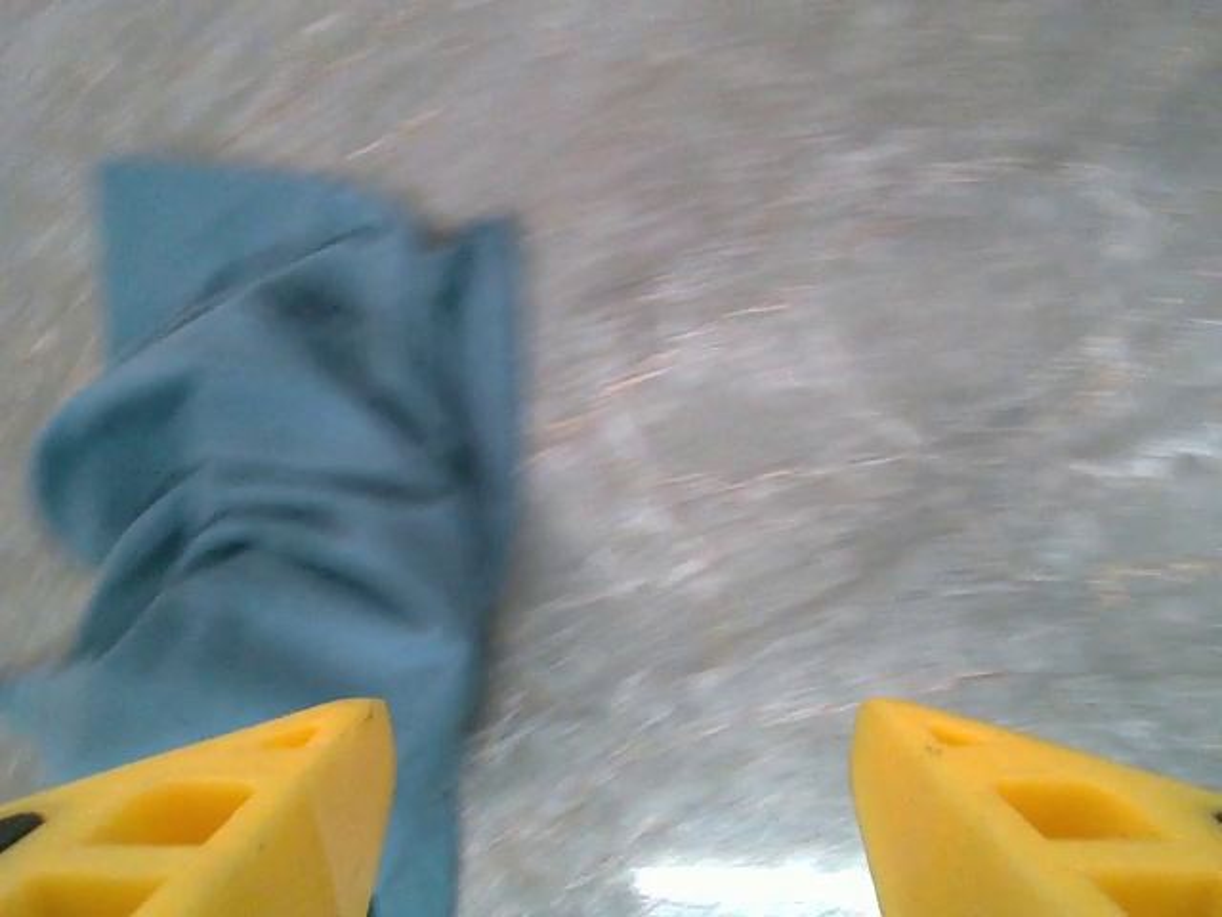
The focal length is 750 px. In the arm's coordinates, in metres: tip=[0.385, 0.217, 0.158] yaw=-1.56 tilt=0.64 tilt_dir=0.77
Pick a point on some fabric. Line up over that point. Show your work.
Fabric: at (281, 467)
Going straight down, the gripper lands at: (836, 573)
Offset right in the picture ≈ -0.168 m
Offset up in the picture ≈ 0.030 m
Picture right, in the arm's axes = (cos(yaw), sin(yaw)) = (cos(-1.56), sin(-1.56)) = (0.011, -1.000)
Picture up, in the arm's axes = (-sin(yaw), cos(yaw)) = (1.000, 0.011)
Move = offset right × picture right + offset up × picture up = -0.168 × (0.011, -1.000) + 0.030 × (1.000, 0.011) = (0.028, 0.168) m
Goal = tip + move = (0.385, 0.217) + (0.028, 0.168) = (0.413, 0.385) m
Distance to move = √(0.028² + 0.168²) = 0.170 m
Lined up to begin with (within 0.02 m)? 0.170 ≥ 0.02, so no
